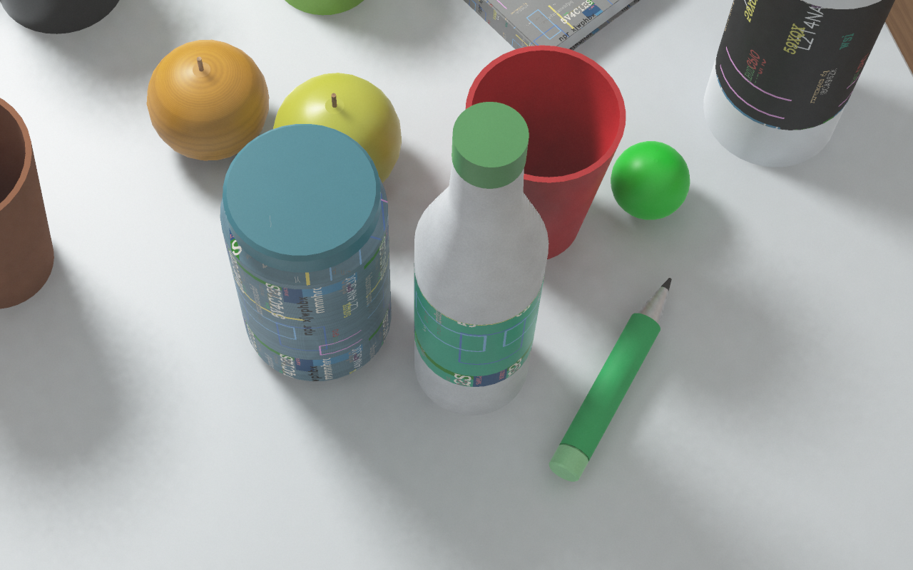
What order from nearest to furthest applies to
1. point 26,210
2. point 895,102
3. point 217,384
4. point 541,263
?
point 541,263 → point 26,210 → point 217,384 → point 895,102

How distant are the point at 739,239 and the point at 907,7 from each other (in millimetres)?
1123

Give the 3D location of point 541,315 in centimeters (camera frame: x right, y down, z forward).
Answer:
(4.5, 1.6, 83.1)

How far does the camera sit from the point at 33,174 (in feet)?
2.455

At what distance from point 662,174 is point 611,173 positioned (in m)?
0.032

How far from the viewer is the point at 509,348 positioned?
73.6 centimetres

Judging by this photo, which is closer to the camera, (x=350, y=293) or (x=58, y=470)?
(x=350, y=293)

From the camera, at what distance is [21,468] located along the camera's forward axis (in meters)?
0.787

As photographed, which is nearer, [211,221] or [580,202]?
[580,202]

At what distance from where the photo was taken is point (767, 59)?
31.16 inches

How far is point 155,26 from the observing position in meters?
0.905

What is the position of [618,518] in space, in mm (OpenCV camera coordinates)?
(82, 118, 783)

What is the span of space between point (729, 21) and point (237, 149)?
10.67 inches

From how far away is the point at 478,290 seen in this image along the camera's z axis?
2.216ft

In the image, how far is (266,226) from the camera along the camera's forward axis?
0.691 meters

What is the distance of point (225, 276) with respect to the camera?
0.837m

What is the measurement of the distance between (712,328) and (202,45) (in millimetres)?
312
